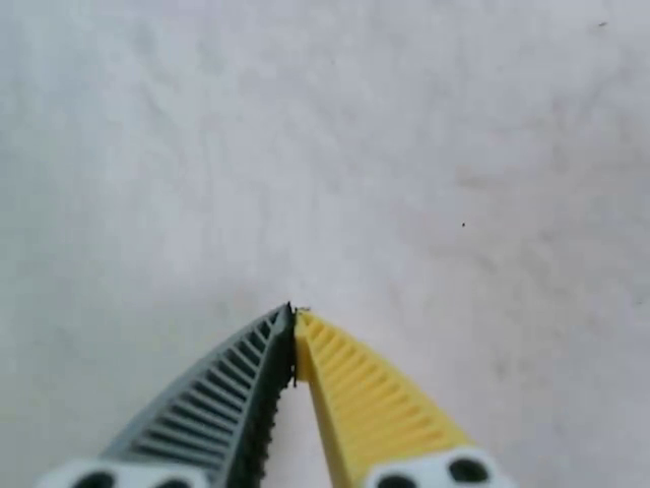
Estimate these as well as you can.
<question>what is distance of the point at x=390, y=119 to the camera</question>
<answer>15.0 centimeters</answer>
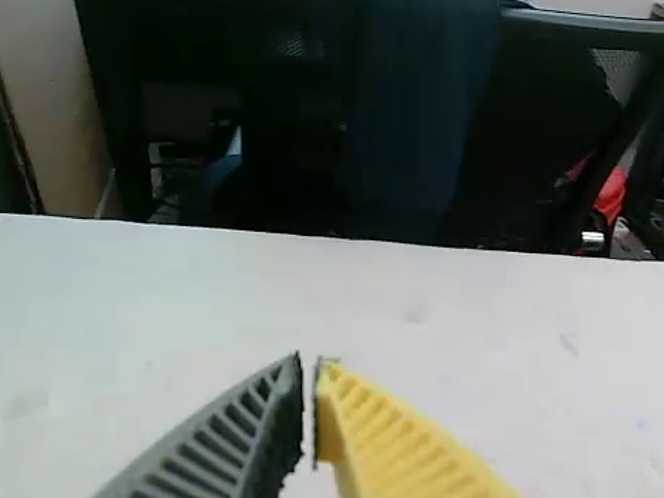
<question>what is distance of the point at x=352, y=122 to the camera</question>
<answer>73.4 centimeters</answer>
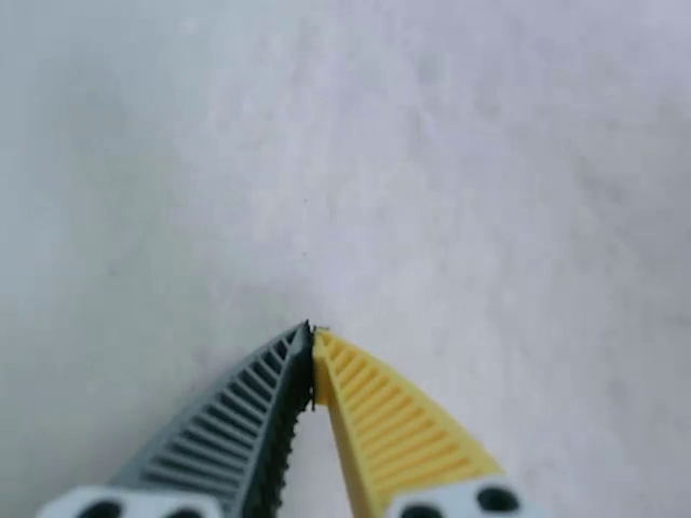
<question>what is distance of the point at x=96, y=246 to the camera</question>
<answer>16.2 centimeters</answer>
